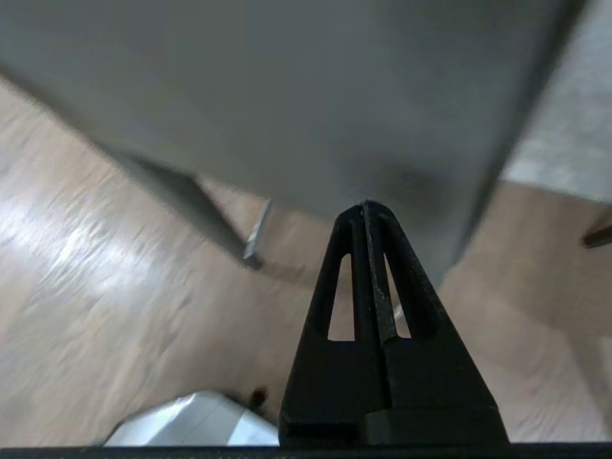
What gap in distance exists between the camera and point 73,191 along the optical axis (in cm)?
107.9

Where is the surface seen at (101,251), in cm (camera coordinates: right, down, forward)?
(-48.2, 5.2, 100.4)

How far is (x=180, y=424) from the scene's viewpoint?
0.580 m

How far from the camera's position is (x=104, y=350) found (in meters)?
0.919

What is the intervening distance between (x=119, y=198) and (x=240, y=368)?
1.711 ft

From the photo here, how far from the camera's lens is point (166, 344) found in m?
0.892

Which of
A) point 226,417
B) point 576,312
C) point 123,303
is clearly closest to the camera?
point 226,417

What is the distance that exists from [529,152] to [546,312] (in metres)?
0.339

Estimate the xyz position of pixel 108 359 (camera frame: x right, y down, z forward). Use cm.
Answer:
(-42.3, 27.9, 91.0)

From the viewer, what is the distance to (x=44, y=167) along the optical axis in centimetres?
112.4

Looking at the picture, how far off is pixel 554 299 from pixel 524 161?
0.294 meters

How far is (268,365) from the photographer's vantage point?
83.0 cm

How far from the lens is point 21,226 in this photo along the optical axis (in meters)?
1.079

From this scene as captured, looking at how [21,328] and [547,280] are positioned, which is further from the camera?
[21,328]

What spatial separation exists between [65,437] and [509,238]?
3.255ft

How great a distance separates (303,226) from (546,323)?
1.689 feet

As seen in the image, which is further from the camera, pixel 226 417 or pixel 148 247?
pixel 148 247

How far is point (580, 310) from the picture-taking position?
0.732 metres

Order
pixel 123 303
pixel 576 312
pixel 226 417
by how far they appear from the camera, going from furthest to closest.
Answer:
1. pixel 123 303
2. pixel 576 312
3. pixel 226 417

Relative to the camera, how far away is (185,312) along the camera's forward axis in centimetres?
90.6

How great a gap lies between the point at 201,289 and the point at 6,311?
0.487m

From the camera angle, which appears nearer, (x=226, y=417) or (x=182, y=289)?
(x=226, y=417)

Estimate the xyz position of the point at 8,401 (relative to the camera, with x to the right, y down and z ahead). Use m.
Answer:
(-0.645, 0.374, 0.932)
